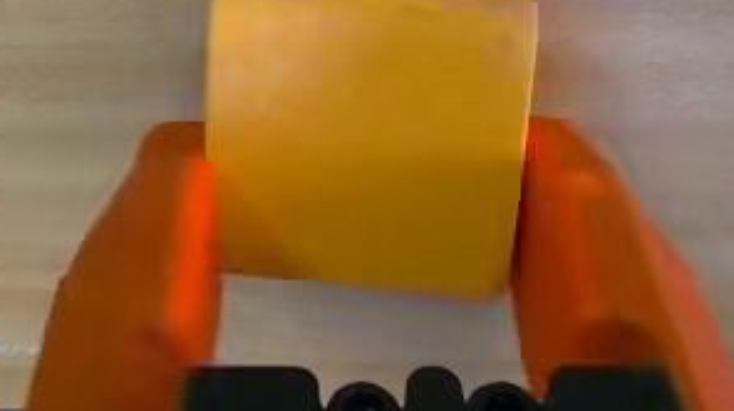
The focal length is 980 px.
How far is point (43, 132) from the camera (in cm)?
17.1
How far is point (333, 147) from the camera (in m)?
0.126
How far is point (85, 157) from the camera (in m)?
0.171
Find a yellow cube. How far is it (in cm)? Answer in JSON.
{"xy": [368, 75], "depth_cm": 12.2}
